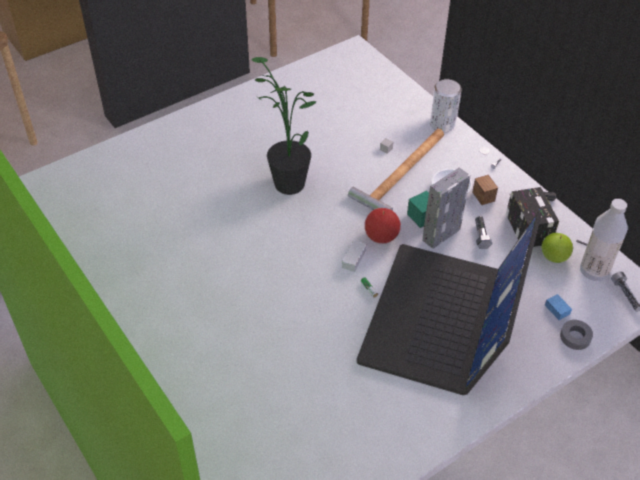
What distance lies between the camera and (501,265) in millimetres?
1914

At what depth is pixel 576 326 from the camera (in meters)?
1.83

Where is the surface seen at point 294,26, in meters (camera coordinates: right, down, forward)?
(-0.106, -0.890, 3.718)

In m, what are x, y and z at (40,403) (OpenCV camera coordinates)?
(-0.788, 0.461, 2.513)

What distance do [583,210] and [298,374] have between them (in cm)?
119.8

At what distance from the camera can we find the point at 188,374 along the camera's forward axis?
1.77m

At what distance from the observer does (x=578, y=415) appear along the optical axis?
2.50 meters

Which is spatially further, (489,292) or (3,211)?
(489,292)

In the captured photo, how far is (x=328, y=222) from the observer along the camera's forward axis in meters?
2.04

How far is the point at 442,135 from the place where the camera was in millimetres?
2216

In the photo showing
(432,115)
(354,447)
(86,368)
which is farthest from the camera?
(432,115)

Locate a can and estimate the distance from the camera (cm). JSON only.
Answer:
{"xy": [445, 105], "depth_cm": 217.8}

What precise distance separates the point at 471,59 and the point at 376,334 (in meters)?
1.21

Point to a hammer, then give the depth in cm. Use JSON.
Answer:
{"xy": [396, 175], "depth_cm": 210.9}

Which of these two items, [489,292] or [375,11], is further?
[375,11]

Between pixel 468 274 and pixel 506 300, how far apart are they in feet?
0.74

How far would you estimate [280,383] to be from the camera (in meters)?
1.75

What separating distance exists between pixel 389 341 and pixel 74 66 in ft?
7.33

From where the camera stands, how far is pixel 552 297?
1.88 meters
